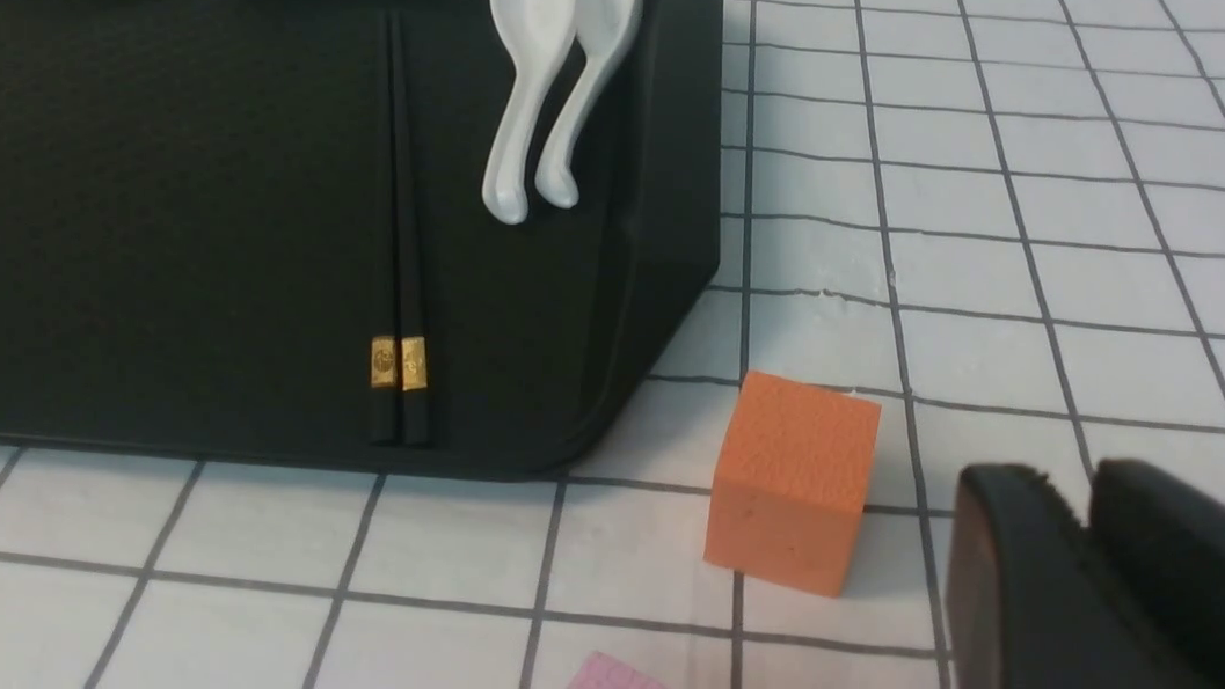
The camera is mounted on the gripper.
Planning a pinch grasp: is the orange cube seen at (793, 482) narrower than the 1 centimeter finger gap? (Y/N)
N

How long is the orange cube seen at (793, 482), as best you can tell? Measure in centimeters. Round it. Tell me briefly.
Probably 5 centimeters.

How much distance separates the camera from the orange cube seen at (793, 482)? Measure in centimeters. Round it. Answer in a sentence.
The depth is 24 centimeters.

